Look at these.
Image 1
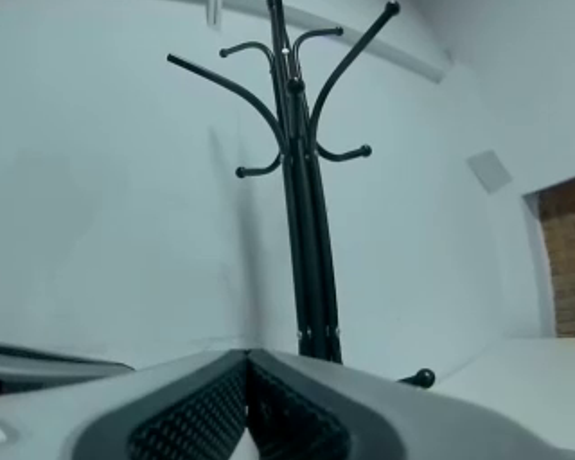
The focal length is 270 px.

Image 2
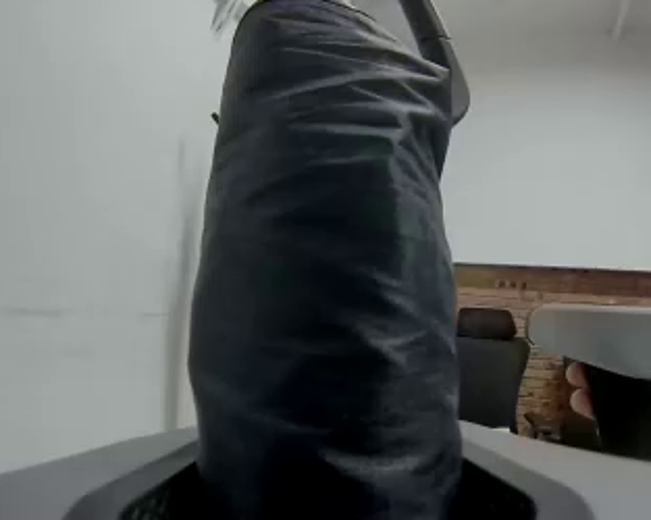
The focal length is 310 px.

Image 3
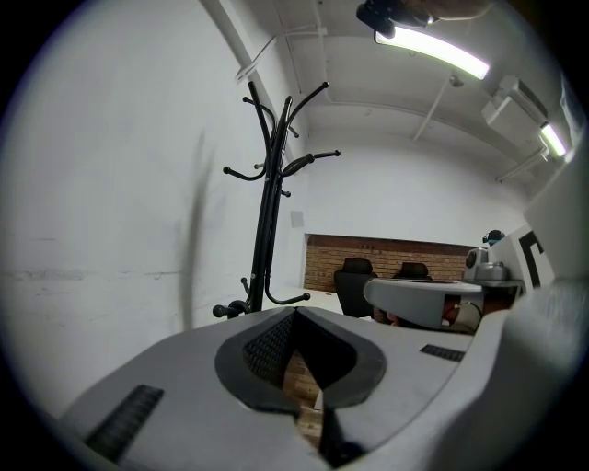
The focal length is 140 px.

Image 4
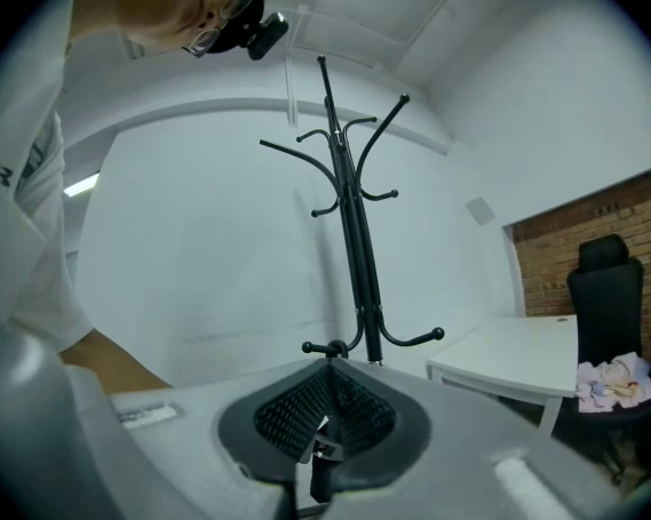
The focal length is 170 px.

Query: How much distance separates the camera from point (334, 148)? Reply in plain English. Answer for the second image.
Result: Seen from the camera, point (334, 148) lies at a depth of 2.4 inches.
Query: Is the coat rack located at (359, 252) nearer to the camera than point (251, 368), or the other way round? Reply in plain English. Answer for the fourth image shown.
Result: For point (251, 368) versus the coat rack located at (359, 252), closer to the camera is the coat rack located at (359, 252).
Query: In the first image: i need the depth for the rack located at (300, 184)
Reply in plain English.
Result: The distance from the camera to the rack located at (300, 184) is 15.0 inches.
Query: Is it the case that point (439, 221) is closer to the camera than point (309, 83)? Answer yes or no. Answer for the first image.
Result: no
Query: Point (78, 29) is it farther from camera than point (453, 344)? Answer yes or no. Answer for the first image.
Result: no
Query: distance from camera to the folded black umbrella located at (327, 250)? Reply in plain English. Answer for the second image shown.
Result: The distance between the lens and the folded black umbrella located at (327, 250) is 2.4 inches.
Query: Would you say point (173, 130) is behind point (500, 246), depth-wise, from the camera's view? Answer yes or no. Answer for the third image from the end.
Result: no
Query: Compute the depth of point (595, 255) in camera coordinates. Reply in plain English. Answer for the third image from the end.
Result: Relative to the camera, point (595, 255) sits at a depth of 61.0 inches.
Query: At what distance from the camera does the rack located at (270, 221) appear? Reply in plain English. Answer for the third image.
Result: The rack located at (270, 221) appears at a camera distance of 13.7 inches.
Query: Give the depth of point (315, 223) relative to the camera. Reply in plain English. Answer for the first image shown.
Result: Point (315, 223) sits 14.7 inches from the camera.
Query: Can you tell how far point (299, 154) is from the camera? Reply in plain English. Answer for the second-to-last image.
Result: The camera is separated from point (299, 154) by 66.8 inches.
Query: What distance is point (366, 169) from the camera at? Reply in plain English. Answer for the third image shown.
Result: In camera coordinates, point (366, 169) has a depth of 70.5 inches.
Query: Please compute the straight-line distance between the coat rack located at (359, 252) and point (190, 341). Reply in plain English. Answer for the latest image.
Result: The distance of the coat rack located at (359, 252) from point (190, 341) is about 23.6 inches.
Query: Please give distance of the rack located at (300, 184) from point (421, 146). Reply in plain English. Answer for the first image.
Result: The segment joining the rack located at (300, 184) and point (421, 146) has a length of 39.2 inches.
